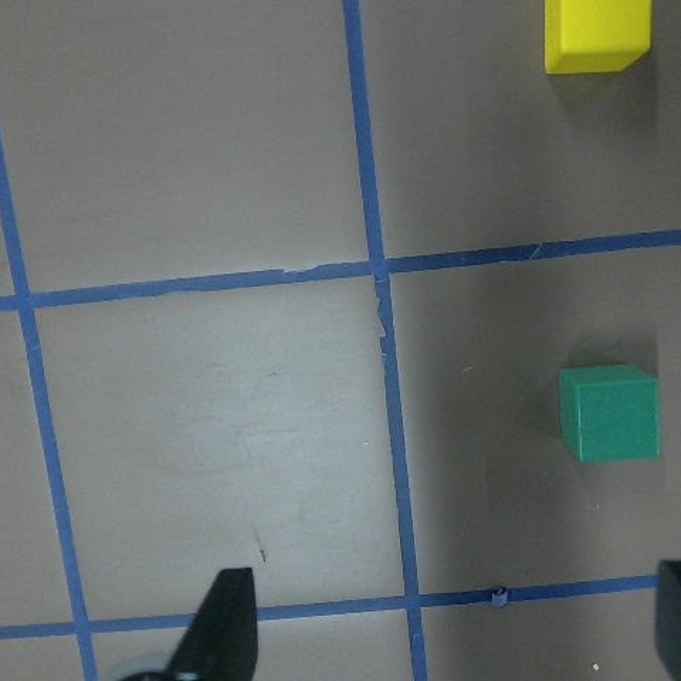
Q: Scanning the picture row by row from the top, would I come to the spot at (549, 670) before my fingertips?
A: No.
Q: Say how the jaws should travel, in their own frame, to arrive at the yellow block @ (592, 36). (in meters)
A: 0.09m to the right, 0.20m up and 0.23m forward.
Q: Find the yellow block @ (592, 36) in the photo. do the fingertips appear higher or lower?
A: In the photo, the fingertips appear lower than the yellow block @ (592, 36).
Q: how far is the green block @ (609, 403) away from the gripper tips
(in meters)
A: That's about 0.26m.
